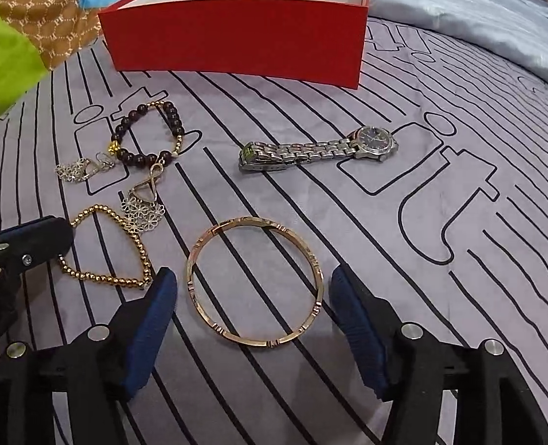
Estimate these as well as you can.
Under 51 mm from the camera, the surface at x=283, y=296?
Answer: nope
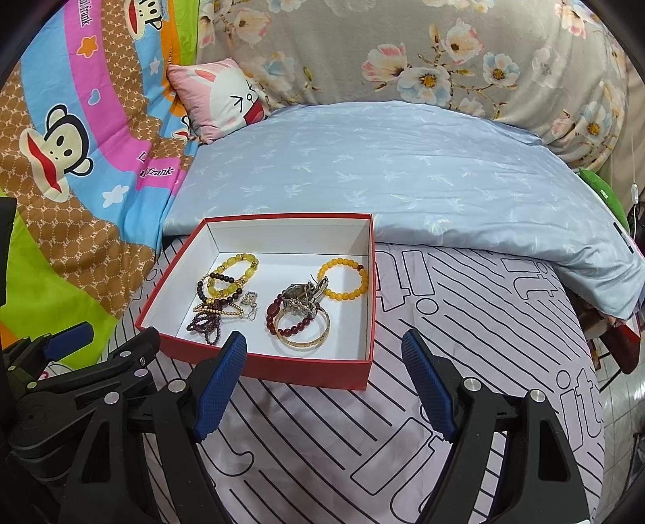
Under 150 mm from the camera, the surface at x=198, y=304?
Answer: nope
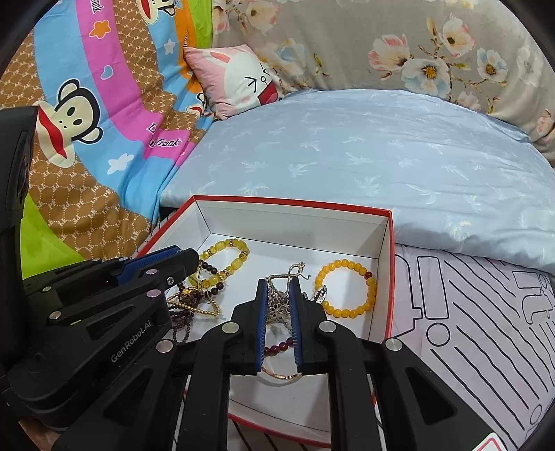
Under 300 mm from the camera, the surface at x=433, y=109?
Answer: nope
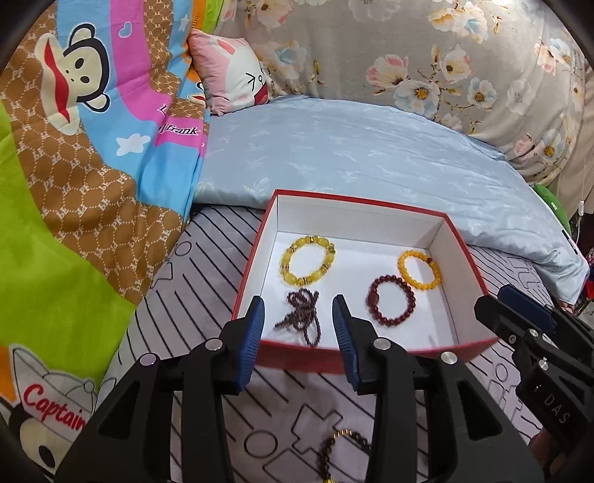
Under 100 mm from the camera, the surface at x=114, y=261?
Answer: nope
